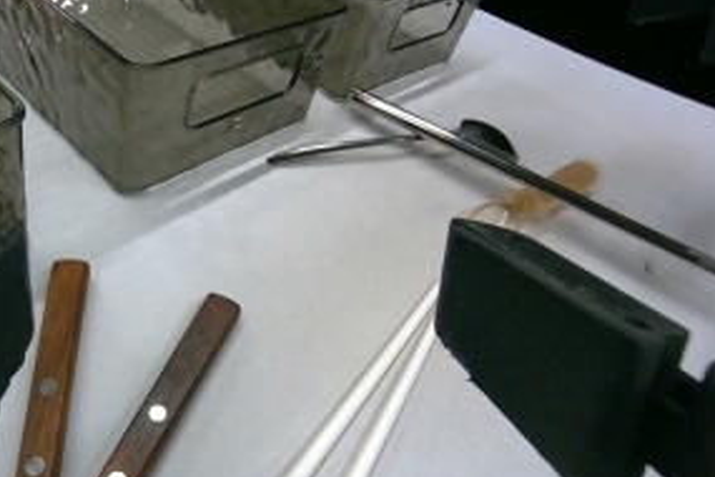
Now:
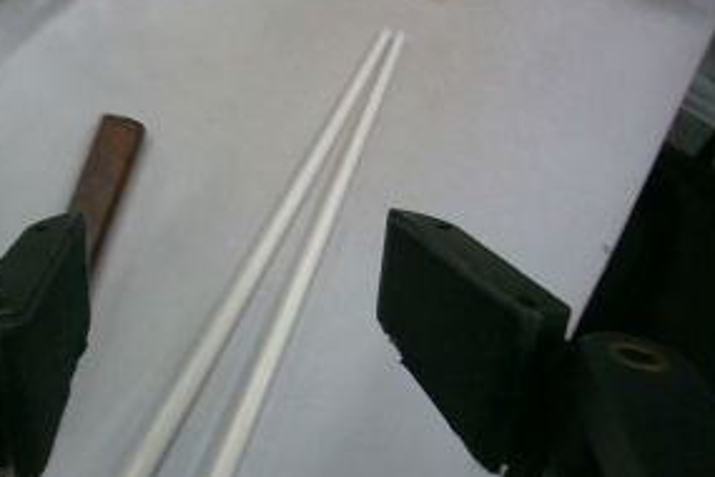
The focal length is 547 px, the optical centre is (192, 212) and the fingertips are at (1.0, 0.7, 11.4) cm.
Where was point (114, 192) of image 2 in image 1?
[209, 353]
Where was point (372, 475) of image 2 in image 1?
out of view
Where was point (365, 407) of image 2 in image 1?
out of view
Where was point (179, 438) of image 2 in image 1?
out of view
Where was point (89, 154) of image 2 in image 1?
[192, 320]
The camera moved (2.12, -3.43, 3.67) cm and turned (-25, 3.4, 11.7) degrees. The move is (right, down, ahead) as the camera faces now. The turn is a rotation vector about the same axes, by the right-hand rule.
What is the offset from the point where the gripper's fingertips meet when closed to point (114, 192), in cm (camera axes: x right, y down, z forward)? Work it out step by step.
Same point in image 1: (209, 353)
Lens distortion: small
With the camera's turn undone = (209, 353) rotated by (25, -3.4, -11.7) degrees = (180, 109)
Parallax in y = 109 - 192 = -83 px
Pixels from centre = 109 - 212 = -103 px
Depth = (focal length * move down - pixels from centre * move ahead) / parallax = (547 * (-3.43) - (-103) * 3.67) / (-83) = (-1876.21 - (-378.01)) / (-83) = -1498.2 / (-83) = 18.1 cm
Right of the camera = (x - centre x) * depth / focal length = (114 - 192) * 18.1 / 547 = -2.6 cm
Down from the camera = (y - centre y) * depth / focal length = (192 - 212) * 18.1 / 547 = -0.7 cm
From the fingertips = (right, down, depth) - fingertips = (-2.6, -0.7, 18.1) - (1.0, 0.7, 11.4) = (-3.6, -1.4, 6.7) cm
If I closed now, would that point be between the fingertips? no
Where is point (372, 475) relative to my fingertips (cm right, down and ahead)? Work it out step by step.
Same point in image 1: out of view, so can't triangulate
Depth ≈ 16.2 cm
Right of the camera = (x - centre x) * depth / focal length = (372 - 192) * 16.2 / 547 = 5.3 cm
Down from the camera = (y - centre y) * depth / focal length = (475 - 212) * 16.2 / 547 = 7.8 cm
From the fingertips = (right, down, depth) - fingertips = (5.3, 7.8, 16.2) - (1.0, 0.7, 11.4) = (4.3, 7.1, 4.8) cm
If I closed now, would that point be between the fingertips? no
